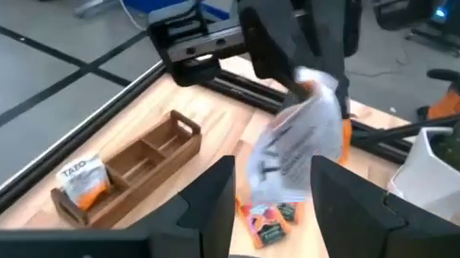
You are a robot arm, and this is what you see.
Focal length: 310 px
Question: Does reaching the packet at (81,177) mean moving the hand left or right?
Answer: Left.

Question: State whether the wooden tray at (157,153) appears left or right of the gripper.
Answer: Left.

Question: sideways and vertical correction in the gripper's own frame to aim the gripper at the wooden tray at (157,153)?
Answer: Left: 16.6 cm / down: 18.1 cm.

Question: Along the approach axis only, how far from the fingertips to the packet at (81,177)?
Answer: 28.7 cm.

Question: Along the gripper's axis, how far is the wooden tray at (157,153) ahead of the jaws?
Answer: 37.6 cm.

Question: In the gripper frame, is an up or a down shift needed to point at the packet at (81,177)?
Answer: Down.

